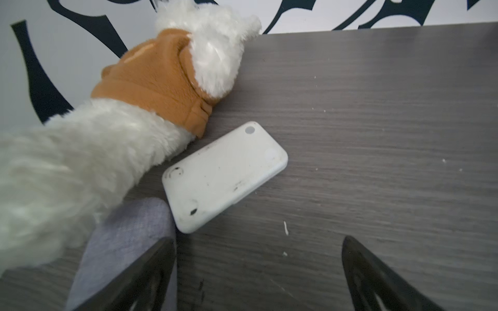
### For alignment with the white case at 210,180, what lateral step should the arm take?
left by 3.9 cm

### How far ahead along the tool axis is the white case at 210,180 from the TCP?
6.3 cm

